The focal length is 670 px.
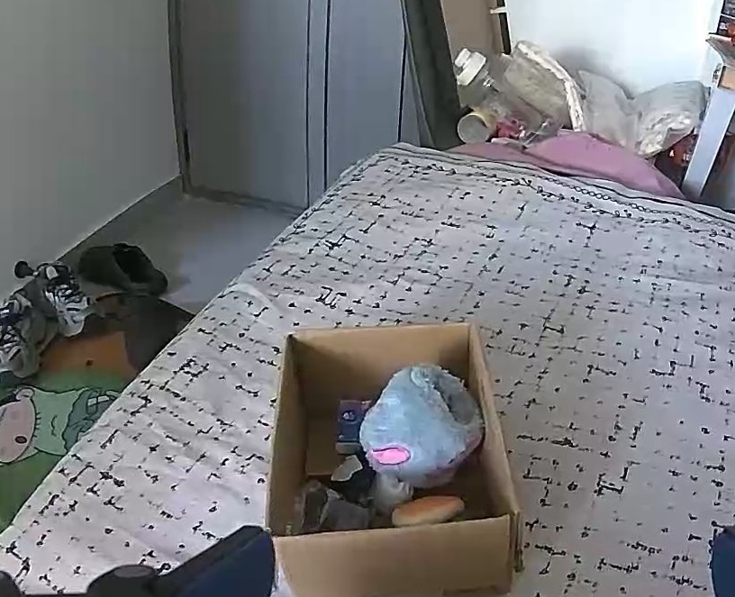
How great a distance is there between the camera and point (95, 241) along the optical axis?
1675 mm

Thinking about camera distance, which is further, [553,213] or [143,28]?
[143,28]

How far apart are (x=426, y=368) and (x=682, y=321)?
35.0cm

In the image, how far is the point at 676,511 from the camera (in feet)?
1.488

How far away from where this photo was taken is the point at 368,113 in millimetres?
1620

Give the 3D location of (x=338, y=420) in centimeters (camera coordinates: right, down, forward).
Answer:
(-2.6, 10.1, 55.9)

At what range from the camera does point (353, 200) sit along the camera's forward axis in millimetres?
897

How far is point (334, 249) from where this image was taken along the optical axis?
0.795m

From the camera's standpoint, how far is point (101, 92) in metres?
1.574

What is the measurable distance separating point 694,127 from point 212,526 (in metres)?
0.971

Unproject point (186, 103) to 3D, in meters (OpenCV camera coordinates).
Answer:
(-0.540, -0.567, 1.847)

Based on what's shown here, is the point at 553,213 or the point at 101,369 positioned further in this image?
the point at 101,369

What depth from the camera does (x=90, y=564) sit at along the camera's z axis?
0.442m

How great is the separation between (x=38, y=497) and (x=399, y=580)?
30.7cm

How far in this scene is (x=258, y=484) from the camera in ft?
1.694

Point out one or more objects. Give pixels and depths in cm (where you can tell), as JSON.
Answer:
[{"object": "blue plush toy", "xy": [418, 429], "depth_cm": 43.5}, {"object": "small tan bun-like toy", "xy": [427, 512]}, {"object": "open cardboard box", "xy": [395, 565], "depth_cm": 38.1}]

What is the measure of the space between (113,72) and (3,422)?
90.3 cm

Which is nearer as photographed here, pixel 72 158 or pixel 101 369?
pixel 101 369
